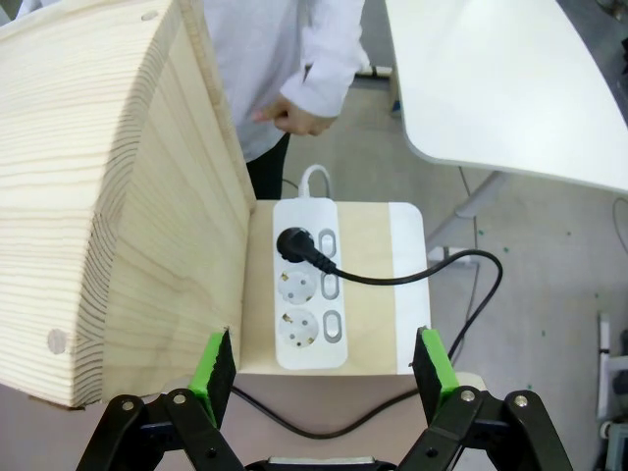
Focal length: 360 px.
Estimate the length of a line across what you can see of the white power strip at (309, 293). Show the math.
True span ≈ 17.6 cm
Endpoints: (308, 197), (311, 368)
Span in pixels = √((311 - 308)² + (368 - 197)²) = 171 px
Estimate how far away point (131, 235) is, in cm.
12.7
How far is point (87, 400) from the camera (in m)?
0.09
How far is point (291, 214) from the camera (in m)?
0.38
